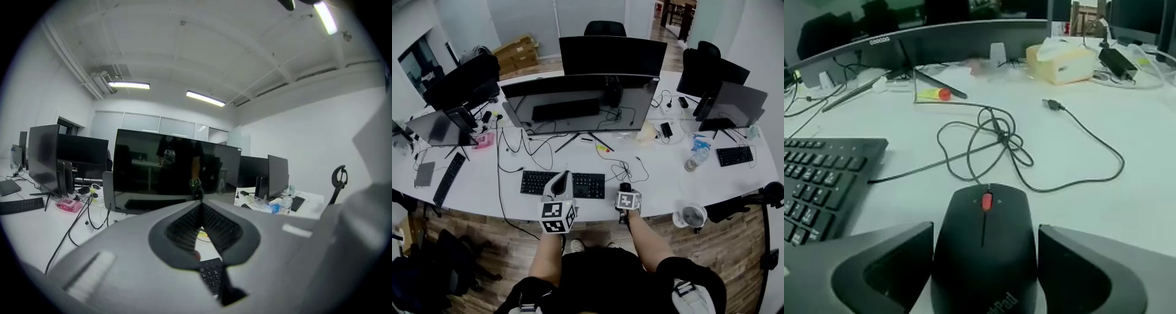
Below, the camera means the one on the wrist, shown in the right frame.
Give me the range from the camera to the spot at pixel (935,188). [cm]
It's about 15.8 centimetres away.

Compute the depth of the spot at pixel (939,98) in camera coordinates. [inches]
Maybe 11.5 inches.

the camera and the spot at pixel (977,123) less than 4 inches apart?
no

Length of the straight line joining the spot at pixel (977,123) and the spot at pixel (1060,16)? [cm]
Straight line: 62.8 centimetres.

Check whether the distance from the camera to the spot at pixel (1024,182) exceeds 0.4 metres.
no

